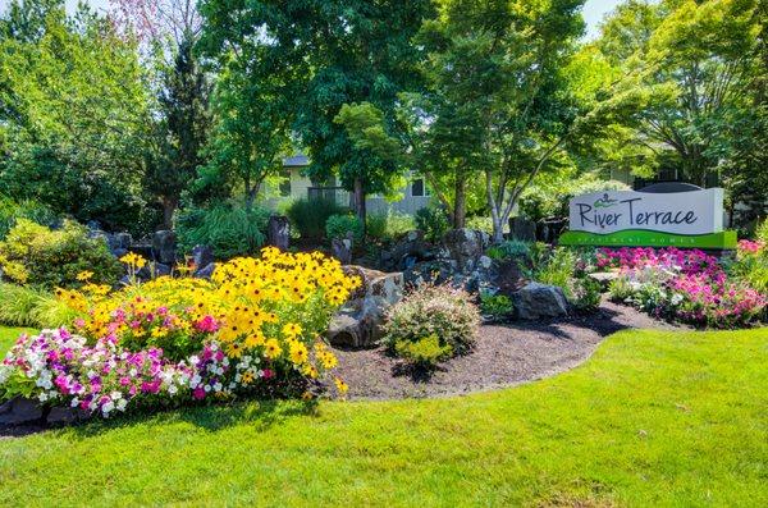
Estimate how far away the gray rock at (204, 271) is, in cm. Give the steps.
Opposite edges: (194, 276), (215, 264)
Actual span ≈ 42.0 cm
Span in pixels = sqrt((215 - 194)^2 + (276 - 264)^2) = 24 px
Focal length ≈ 520 px
Depth = focal length * actual span / span in pixels = 520 * 42.0 / 24 = 910.0 cm
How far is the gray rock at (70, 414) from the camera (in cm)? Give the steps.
Opposite edges: (47, 415), (88, 416)
Actual span ≈ 30.6 cm
Span in pixels = sqrt((88 - 47)^2 + (416 - 415)^2) = 41 px
Depth = focal length * actual span / span in pixels = 520 * 30.6 / 41 = 388.1 cm
